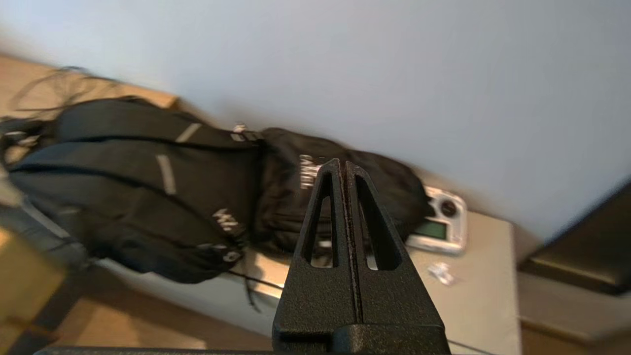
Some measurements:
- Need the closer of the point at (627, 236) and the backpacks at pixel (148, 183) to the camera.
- The backpacks at pixel (148, 183), by the look of it.
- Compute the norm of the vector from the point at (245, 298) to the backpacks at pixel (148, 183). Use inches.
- Roughly 14.3 in in a straight line.
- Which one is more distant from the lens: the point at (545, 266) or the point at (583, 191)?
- The point at (545, 266), by depth.
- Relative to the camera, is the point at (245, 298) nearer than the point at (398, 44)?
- no
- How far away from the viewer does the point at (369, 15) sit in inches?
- Estimated at 20.9 in.
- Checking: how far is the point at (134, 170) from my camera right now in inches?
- Close to 21.7 in.
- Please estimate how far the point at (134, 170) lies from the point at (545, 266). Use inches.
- It's about 42.6 in.
